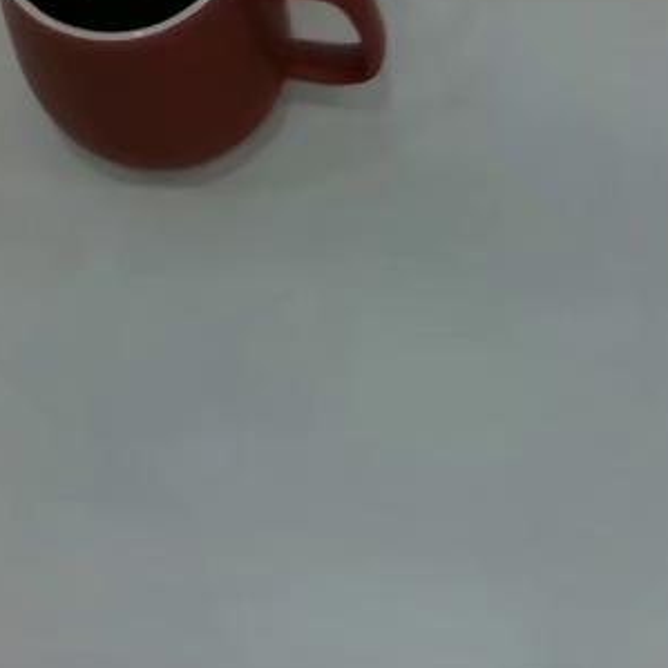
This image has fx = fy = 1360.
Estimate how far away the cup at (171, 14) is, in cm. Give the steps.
Actual size ≈ 12.5 cm
Edges: (5, 14), (378, 14)
Size in pixels = 378 - 5 = 373 px
Distance = focal length × actual size / size in pixels = 1360 × 12.5 / 373 = 45.6 cm
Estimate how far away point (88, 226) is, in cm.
49.7
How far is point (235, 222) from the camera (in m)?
0.496
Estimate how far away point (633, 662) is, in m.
0.445
